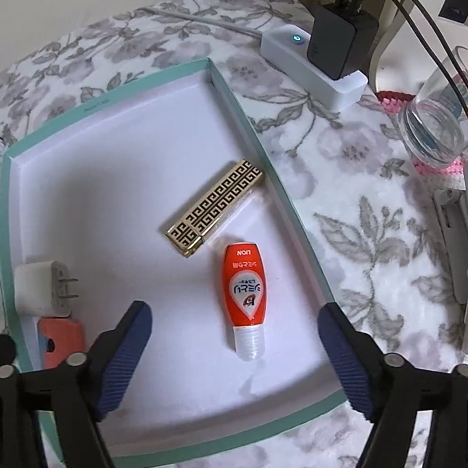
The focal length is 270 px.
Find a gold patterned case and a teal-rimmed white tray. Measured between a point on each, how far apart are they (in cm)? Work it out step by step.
Gold patterned case: pixel (214, 207), depth: about 18.3 cm
Teal-rimmed white tray: pixel (7, 230), depth: about 18.2 cm
Difference across the image: about 19.0 cm
Depth difference = 18.3 - 18.2 = 0.1 cm
Distance = sqrt(difference across the image^2 + depth difference^2) = sqrt(19.0^2 + 0.1^2) = 19.0 cm
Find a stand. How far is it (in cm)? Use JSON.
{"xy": [454, 238], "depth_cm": 19.1}
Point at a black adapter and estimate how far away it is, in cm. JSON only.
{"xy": [321, 53], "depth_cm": 19.2}
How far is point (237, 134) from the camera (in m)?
0.216
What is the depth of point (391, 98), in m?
0.241
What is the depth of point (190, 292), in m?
0.182
